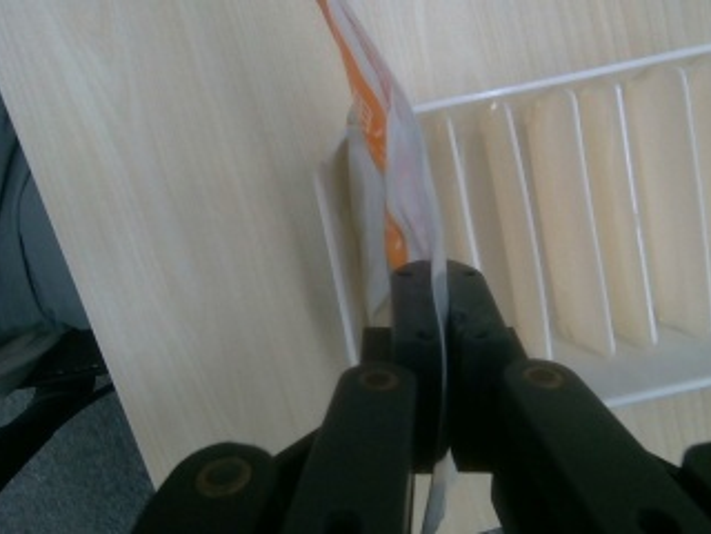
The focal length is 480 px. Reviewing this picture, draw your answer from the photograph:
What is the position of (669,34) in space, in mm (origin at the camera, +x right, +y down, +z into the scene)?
(179, -132, 261)

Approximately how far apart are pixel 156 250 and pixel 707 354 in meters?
0.295

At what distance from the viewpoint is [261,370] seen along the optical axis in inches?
11.70

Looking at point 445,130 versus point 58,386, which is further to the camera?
point 58,386

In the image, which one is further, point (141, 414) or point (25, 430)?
point (25, 430)

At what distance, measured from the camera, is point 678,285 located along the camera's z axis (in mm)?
234

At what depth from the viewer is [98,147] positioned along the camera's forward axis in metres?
0.284

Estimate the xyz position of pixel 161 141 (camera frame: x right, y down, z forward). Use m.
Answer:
(-0.110, -0.072, 0.282)

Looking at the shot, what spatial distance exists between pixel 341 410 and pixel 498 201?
225 millimetres

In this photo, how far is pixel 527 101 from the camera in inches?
9.11

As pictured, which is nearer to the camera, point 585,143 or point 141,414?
point 585,143

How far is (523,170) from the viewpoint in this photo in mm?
251

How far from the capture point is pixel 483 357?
79 mm

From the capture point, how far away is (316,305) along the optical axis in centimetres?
29.1

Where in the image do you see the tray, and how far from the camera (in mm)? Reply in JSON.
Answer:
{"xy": [629, 223], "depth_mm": 228}

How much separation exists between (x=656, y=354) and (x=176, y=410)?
0.889ft

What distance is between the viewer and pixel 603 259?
0.804ft

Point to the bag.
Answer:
(385, 156)

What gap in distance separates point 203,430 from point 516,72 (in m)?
0.283
